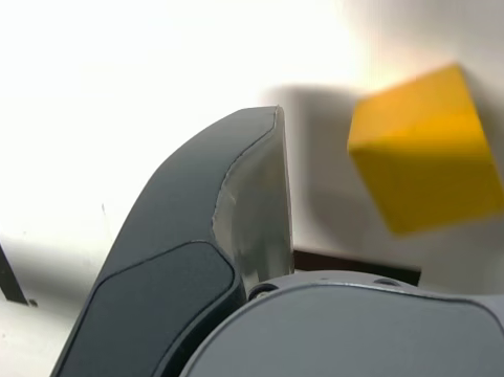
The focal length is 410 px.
Q1. Going by the picture, should the yellow cube at 428,151 be shifted left or right to make it more off-centre?
A1. right

Q2. Which thirds line would the yellow cube at 428,151 have to cross the centre of the frame to reach: right or left?
A2. left

